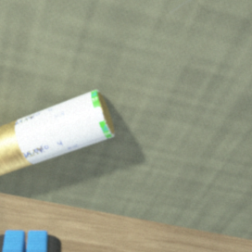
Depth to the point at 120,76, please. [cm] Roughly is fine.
14 cm
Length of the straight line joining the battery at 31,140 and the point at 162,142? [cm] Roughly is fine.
6 cm
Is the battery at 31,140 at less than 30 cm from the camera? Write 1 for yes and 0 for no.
1
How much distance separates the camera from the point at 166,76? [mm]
145 mm
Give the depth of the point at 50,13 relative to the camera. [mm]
125 mm
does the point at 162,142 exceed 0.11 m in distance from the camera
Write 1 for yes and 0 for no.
1
